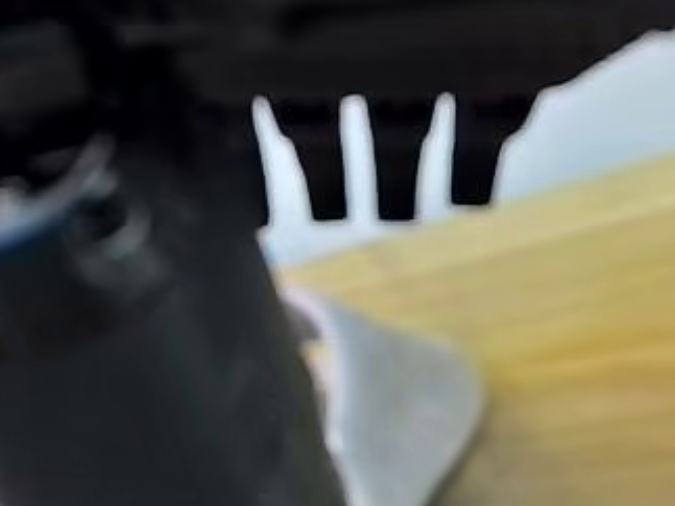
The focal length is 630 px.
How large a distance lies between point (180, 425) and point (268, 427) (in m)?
0.015

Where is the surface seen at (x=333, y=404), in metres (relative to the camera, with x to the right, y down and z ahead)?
(-0.001, 0.042, 0.180)

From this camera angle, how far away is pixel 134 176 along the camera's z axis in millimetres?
65

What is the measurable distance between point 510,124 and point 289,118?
3.5cm

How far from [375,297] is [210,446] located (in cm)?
24.7

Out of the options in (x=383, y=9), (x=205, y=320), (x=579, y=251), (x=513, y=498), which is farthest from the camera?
(x=579, y=251)

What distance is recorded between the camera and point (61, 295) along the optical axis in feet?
0.209

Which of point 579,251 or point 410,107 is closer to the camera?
point 410,107

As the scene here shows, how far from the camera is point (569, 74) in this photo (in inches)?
2.45

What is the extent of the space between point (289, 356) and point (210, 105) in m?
0.039

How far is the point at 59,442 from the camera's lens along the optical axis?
0.236ft

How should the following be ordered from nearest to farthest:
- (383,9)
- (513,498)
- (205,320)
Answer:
1. (383,9)
2. (205,320)
3. (513,498)

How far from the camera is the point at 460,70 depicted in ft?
0.200

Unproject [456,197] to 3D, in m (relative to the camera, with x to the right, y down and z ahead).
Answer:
(0.025, -0.012, 0.130)

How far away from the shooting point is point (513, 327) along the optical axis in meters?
0.285

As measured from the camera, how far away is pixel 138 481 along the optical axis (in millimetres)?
78

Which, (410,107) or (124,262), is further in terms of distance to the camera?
(410,107)

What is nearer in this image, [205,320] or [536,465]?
[205,320]

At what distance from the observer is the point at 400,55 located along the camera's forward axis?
0.194ft

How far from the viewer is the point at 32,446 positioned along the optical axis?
0.235 ft

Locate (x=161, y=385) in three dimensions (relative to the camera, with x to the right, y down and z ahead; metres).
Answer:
(-0.019, 0.015, 0.073)
